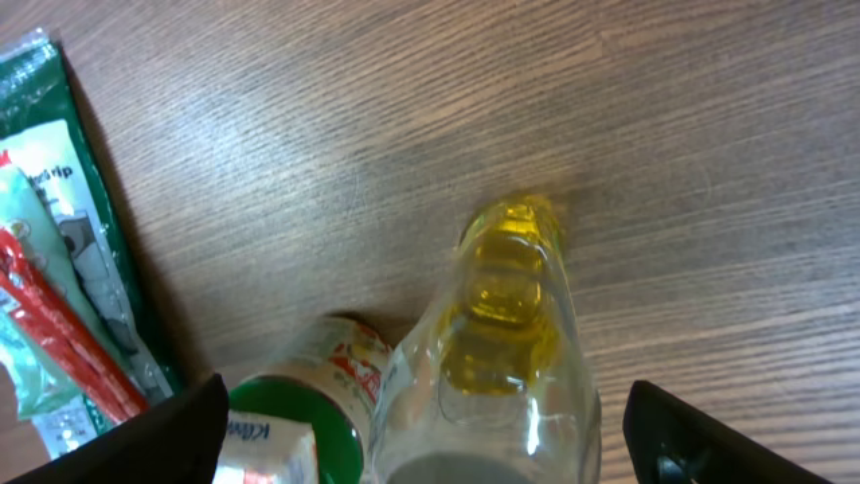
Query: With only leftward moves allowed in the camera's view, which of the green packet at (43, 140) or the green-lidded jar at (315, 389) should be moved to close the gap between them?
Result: the green-lidded jar
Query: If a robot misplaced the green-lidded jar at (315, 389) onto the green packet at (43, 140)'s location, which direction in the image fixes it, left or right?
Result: right
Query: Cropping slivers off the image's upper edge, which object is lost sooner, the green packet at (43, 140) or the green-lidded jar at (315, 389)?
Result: the green packet
